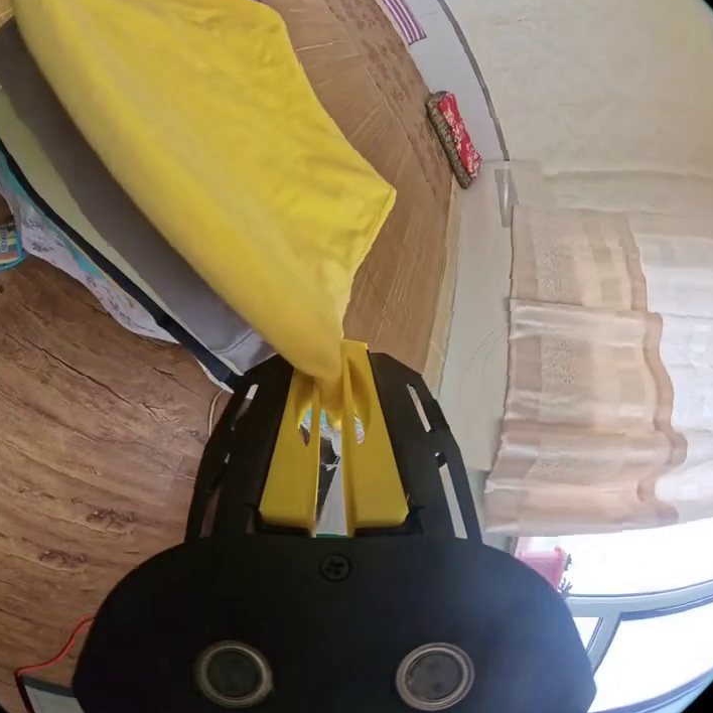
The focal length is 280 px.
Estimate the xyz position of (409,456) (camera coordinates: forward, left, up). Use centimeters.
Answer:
(7.4, -1.5, -2.7)

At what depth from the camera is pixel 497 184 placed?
1397 millimetres

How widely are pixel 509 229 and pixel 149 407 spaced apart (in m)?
1.63

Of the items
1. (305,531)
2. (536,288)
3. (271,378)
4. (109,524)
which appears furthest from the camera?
(536,288)

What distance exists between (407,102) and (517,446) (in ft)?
4.44

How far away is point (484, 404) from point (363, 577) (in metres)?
0.96

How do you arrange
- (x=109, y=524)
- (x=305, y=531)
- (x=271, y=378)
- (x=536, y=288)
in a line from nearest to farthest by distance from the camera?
(x=305, y=531) → (x=271, y=378) → (x=109, y=524) → (x=536, y=288)

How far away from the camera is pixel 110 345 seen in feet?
1.82

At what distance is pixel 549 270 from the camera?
3.315 feet

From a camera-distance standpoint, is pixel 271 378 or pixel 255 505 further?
pixel 271 378

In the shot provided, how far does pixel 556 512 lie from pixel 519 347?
0.56m

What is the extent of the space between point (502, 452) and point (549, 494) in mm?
226

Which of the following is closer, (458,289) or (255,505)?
(255,505)

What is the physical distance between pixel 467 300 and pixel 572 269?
0.50 m

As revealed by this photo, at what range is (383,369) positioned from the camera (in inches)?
4.05

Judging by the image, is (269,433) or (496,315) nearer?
(269,433)

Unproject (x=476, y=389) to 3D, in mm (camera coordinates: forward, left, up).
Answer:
(929, -417, -113)

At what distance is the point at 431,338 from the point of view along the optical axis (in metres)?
0.90

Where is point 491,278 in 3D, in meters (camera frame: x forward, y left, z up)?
(1.105, -0.580, 0.326)

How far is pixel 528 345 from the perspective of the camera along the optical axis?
91.2 centimetres

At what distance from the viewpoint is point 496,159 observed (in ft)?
4.91

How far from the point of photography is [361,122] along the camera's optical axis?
23.28 inches

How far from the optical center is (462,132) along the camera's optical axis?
50.28 inches
